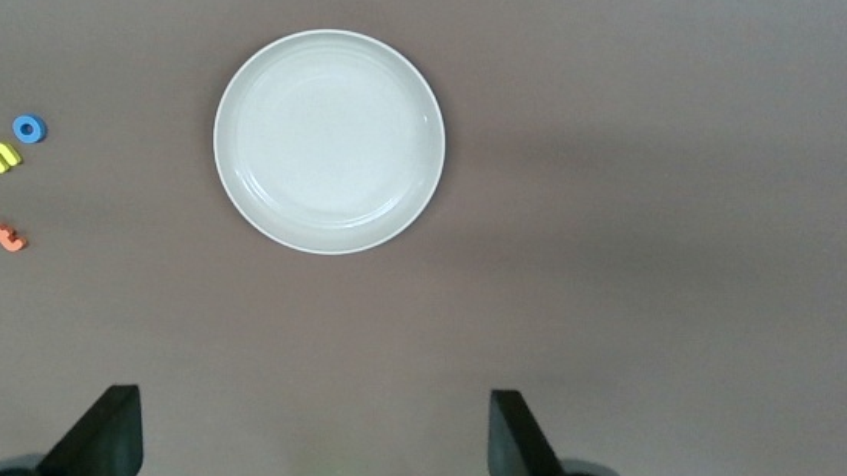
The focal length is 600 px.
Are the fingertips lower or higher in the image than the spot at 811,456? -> In the image, the fingertips appear higher than the spot at 811,456.
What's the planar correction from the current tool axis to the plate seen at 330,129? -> Move 0.012 meters to the left and 0.067 meters up.
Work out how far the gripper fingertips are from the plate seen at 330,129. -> I estimate 0.380 meters.
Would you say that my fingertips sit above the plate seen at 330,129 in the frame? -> No.
